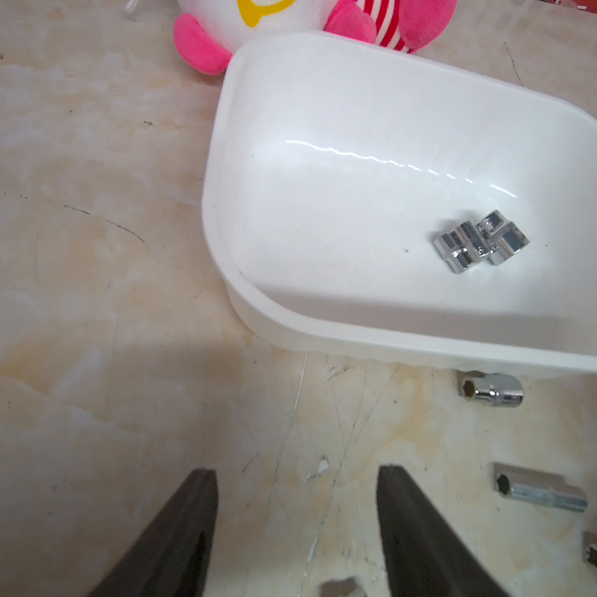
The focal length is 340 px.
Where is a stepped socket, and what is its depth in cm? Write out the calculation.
Position in the image: (491, 390)
Opposite edges: (458, 386), (523, 392)
Span in pixels = sqrt((523 - 458)**2 + (392 - 386)**2) = 65 px
Real span ~ 3.5 cm
Depth = focal length * real span / span in pixels = 340 * 3.5 / 65 = 18.3 cm
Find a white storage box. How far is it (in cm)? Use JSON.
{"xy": [329, 196], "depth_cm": 22.4}
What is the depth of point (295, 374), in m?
0.178
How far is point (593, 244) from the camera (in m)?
0.217
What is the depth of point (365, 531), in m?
0.157
